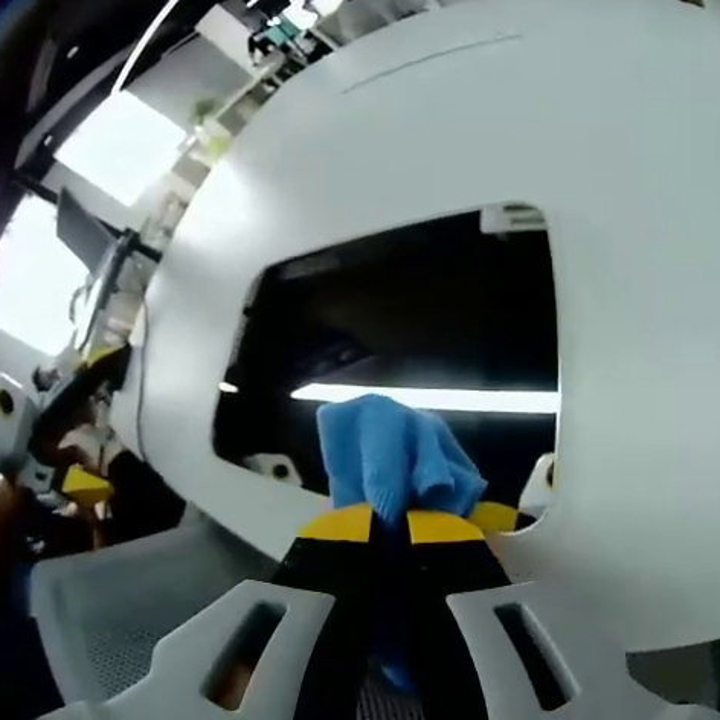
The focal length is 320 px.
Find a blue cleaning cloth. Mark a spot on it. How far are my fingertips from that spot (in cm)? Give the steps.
Where the fingertips would meet: at (401, 492), depth ≈ 12.8 cm
Blue cleaning cloth: at (392, 456), depth ≈ 10.7 cm
Forward = object depth − fingertip depth = 10.7 − 12.8 = -2.1 cm
Right of the fingertips ≈ -0.5 cm
Down from the fingertips ≈ -2.3 cm
Straight-line distance = √(forward² + right² + down²) = √((-2.1)² + (-0.5)² + (-2.3)²) = 3.2 cm
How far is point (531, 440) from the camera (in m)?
0.111
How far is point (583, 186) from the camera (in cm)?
13.2
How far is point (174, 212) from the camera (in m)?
3.662
